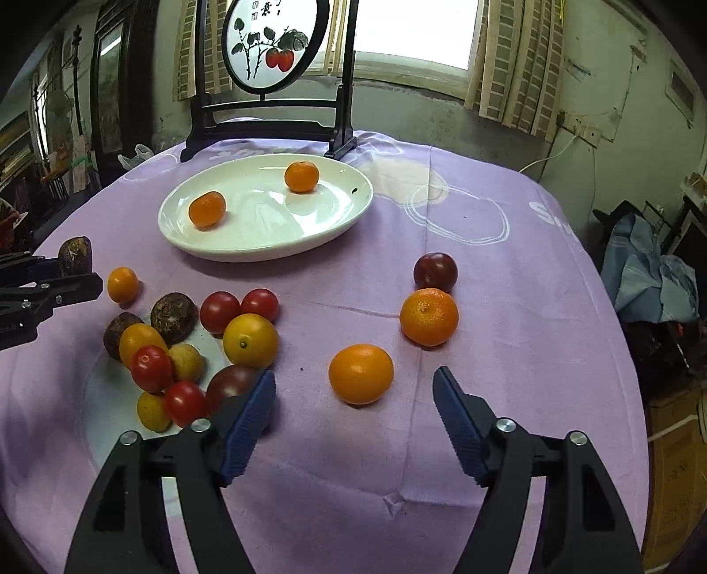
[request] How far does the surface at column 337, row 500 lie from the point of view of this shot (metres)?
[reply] 0.123
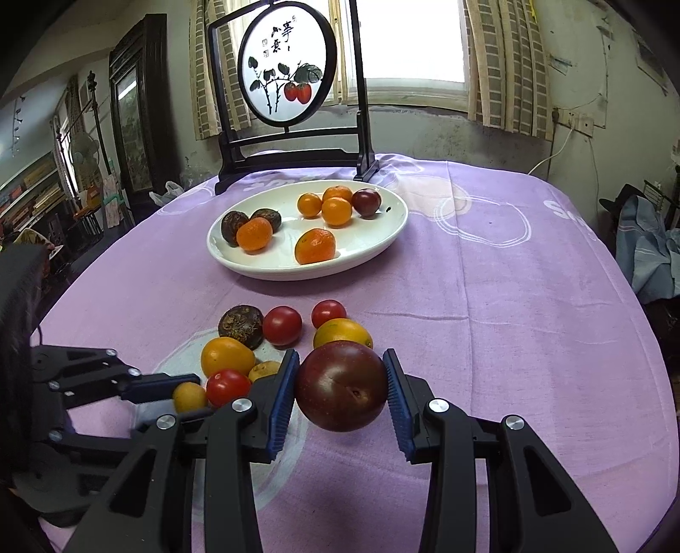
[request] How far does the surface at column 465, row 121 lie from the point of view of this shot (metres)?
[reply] 0.796
